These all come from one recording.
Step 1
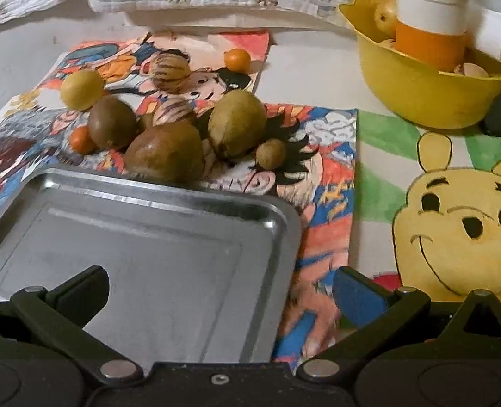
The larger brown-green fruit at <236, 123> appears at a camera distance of 30.6cm.
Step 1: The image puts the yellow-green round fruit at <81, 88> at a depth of 38.8cm.
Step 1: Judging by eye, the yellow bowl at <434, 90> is 27.2cm from the camera.
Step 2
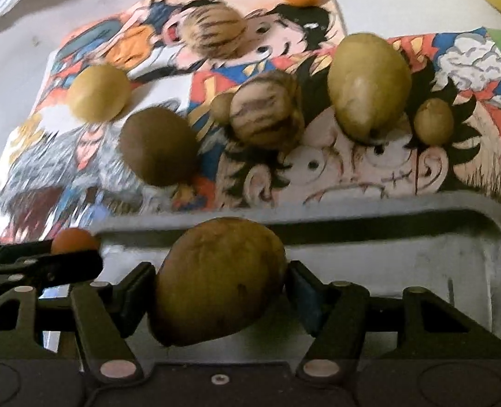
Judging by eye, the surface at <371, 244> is 19.0cm from the camera.
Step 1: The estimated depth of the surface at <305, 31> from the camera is 44.9cm.
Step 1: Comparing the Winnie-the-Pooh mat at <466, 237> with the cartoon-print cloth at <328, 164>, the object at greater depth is the cartoon-print cloth.
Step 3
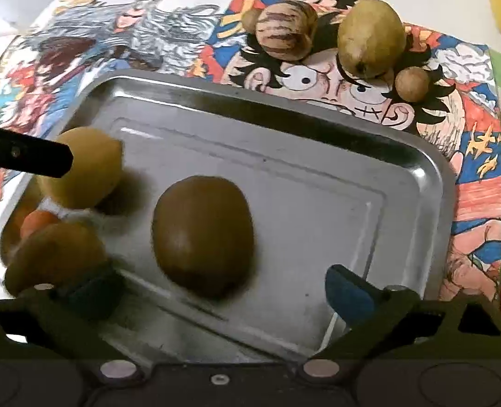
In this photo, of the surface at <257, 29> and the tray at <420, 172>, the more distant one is the surface at <257, 29>.
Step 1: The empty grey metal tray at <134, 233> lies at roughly 29.4cm from the camera.
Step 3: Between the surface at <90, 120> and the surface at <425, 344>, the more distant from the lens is the surface at <90, 120>.
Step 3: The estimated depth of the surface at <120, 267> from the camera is 21.6cm.
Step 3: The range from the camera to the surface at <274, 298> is 19.9cm.
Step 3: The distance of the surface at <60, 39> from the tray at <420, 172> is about 37.0cm.
